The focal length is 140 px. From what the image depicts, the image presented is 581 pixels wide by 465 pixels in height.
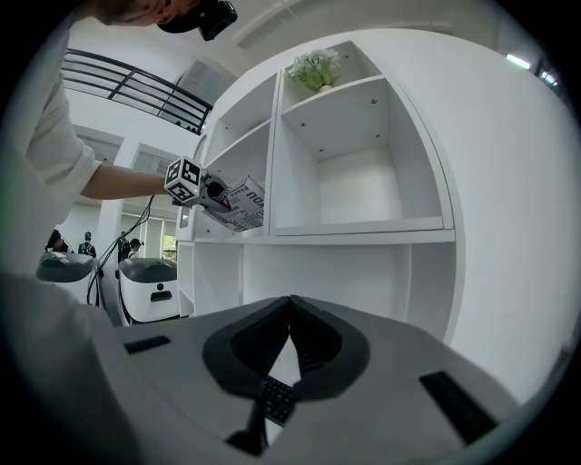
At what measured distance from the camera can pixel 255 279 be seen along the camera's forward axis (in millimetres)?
600

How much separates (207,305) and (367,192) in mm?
735

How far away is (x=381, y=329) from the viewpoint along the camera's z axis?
55 mm

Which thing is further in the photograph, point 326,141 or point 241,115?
point 241,115

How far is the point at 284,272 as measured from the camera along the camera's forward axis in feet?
1.692

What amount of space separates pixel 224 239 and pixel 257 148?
311 mm

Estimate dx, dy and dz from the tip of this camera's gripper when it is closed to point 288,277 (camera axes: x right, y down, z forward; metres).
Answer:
(-0.003, 0.131, 0.398)

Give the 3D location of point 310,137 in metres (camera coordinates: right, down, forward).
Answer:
(0.057, -0.272, 0.358)

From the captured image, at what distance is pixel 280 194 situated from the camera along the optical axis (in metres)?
0.272

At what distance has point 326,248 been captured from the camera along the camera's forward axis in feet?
1.431

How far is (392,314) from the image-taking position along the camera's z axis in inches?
11.75

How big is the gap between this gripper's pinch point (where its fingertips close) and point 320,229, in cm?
12.2

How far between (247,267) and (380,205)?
610 millimetres

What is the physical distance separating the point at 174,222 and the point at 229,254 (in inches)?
243.86

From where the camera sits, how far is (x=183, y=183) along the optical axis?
0.243m

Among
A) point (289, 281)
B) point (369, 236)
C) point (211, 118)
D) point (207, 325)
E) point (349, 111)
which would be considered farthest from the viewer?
point (211, 118)

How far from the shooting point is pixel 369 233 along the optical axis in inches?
6.43

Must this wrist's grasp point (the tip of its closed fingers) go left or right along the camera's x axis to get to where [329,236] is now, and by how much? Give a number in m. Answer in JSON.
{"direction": "right", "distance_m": 0.063}

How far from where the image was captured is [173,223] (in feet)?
15.463

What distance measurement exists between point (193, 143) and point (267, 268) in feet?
6.574

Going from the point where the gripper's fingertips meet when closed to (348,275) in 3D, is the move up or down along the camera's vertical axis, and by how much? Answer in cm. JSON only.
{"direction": "down", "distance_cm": 8.8}

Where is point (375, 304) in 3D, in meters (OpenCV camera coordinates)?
(0.246, 0.219, 0.331)

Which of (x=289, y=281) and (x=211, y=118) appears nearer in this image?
(x=289, y=281)

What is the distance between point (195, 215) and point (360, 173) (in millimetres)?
620

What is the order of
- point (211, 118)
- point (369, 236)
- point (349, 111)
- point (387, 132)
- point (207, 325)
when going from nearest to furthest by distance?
1. point (207, 325)
2. point (369, 236)
3. point (349, 111)
4. point (387, 132)
5. point (211, 118)

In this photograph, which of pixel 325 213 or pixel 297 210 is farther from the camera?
pixel 325 213

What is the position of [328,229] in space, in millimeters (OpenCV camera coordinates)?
(55, 0, 196)
